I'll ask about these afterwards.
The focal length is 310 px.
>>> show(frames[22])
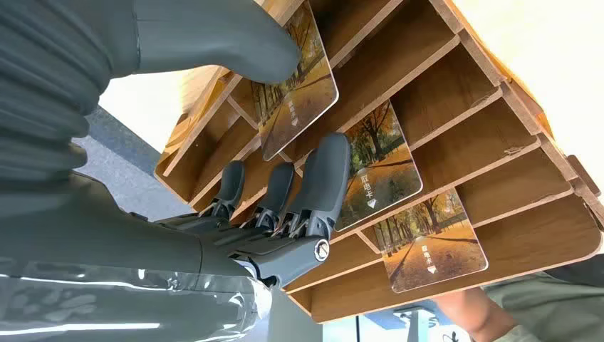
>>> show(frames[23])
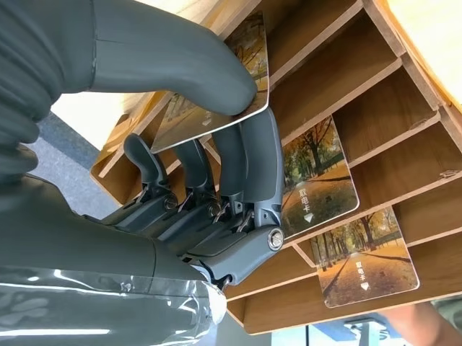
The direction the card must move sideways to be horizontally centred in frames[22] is left.
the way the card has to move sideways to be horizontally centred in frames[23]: left.
